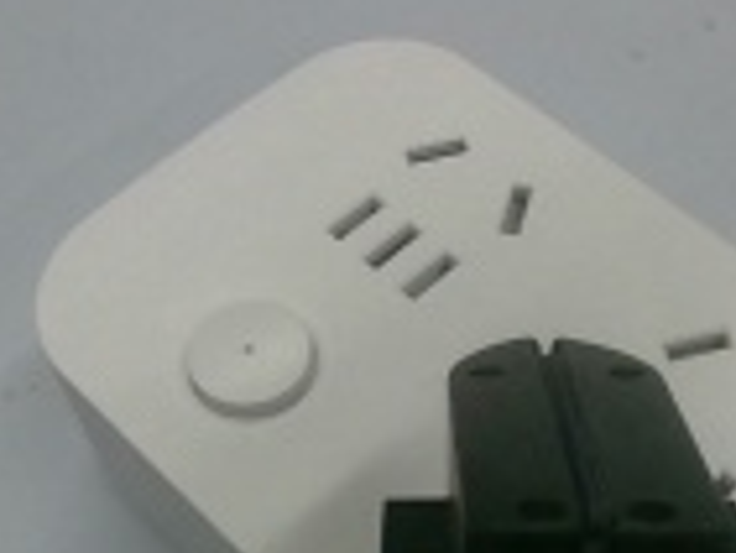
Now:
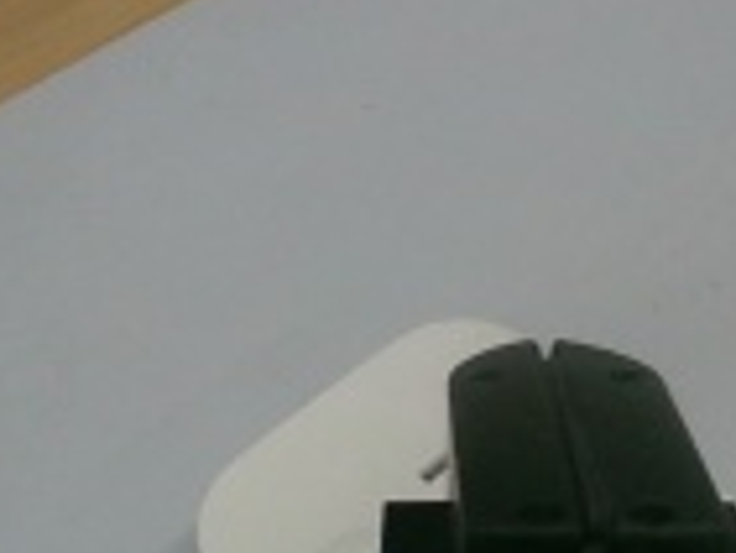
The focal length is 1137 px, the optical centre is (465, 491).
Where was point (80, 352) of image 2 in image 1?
out of view
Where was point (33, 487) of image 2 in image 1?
out of view
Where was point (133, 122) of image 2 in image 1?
out of view
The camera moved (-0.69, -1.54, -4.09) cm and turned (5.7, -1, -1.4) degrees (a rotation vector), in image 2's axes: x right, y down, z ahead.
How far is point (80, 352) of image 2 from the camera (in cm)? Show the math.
Same point in image 1: out of view, so can't triangulate
Depth ≈ 23.5 cm
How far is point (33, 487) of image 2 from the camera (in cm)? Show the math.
Same point in image 1: out of view, so can't triangulate
Depth ≈ 21.8 cm
